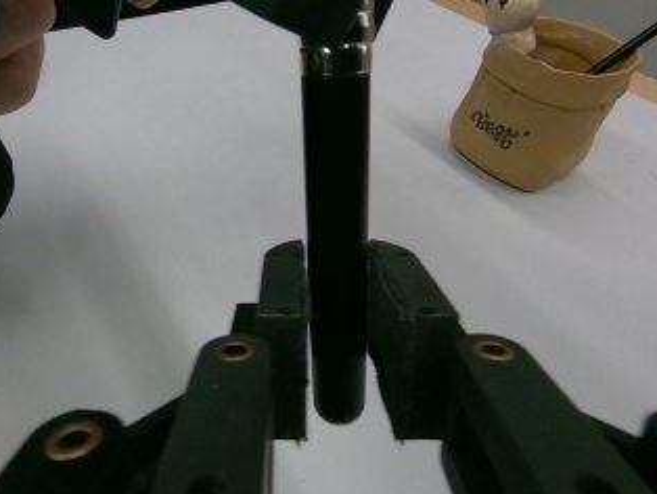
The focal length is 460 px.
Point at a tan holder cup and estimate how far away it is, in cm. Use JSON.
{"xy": [536, 107], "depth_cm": 24.9}
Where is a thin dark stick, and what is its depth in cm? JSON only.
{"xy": [612, 57], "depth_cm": 24.9}
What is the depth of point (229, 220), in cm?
25.9
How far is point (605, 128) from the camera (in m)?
0.337
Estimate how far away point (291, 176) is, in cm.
28.8
